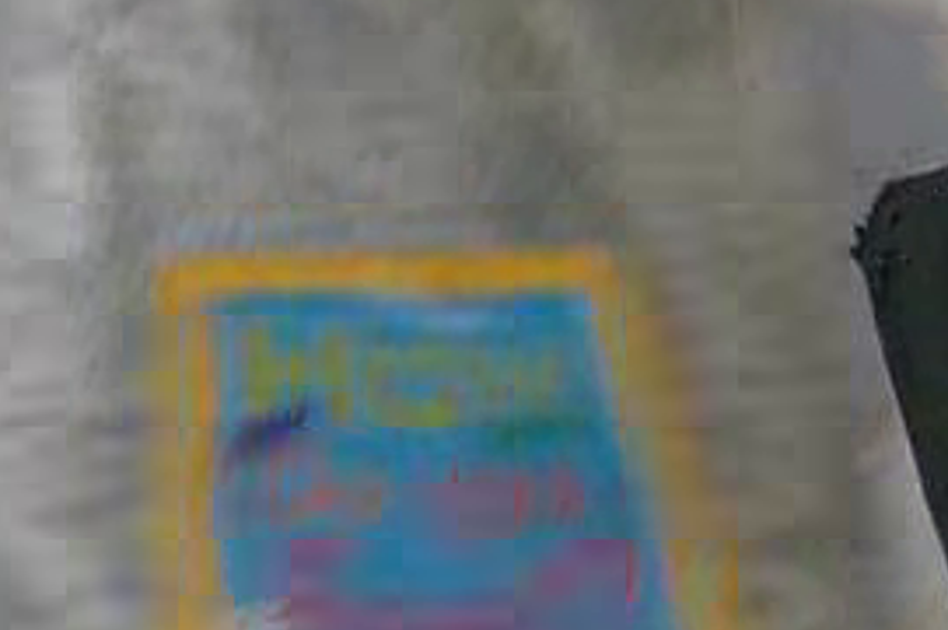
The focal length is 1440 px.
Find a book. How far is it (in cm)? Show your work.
Pixel: (446, 519)
Edges: (151, 536), (697, 528)
Size in pixels = √((697 - 151)² + (536 - 528)²) = 546 px
Physical size ≈ 16.4 cm
Distance = focal length · physical size / size in pixels = 1440 · 16.4 / 546 = 43.3 cm
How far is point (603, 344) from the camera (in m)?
0.483
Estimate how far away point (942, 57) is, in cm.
45.3
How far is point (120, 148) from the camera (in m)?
0.551
